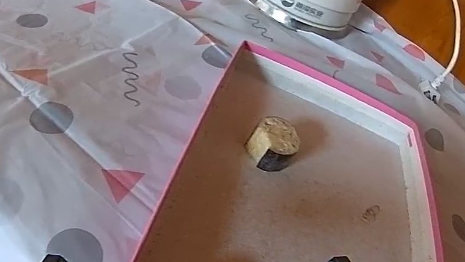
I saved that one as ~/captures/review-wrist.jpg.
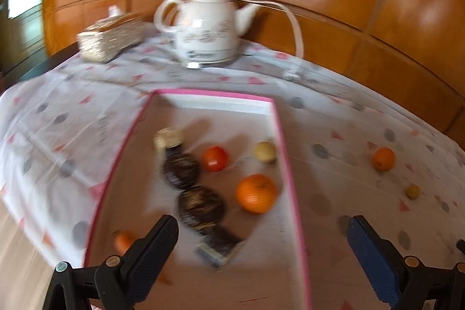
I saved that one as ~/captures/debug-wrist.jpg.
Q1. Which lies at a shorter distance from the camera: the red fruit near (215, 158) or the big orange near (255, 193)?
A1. the big orange

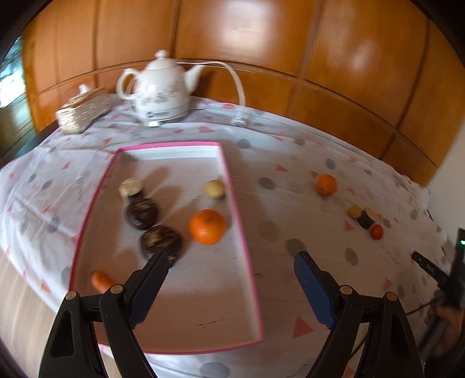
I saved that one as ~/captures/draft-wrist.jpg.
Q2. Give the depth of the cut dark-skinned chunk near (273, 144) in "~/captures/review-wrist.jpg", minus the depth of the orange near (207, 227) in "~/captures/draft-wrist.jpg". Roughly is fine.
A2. 6 cm

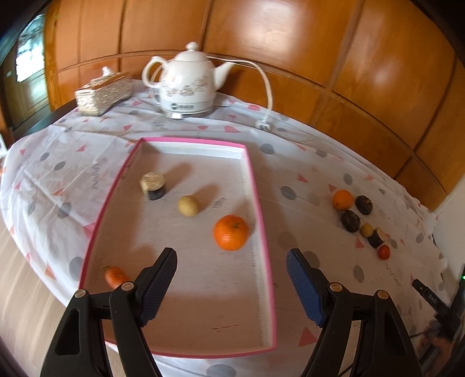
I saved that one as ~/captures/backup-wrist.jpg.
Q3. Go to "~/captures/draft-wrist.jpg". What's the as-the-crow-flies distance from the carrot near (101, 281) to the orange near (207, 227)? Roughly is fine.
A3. 13 cm

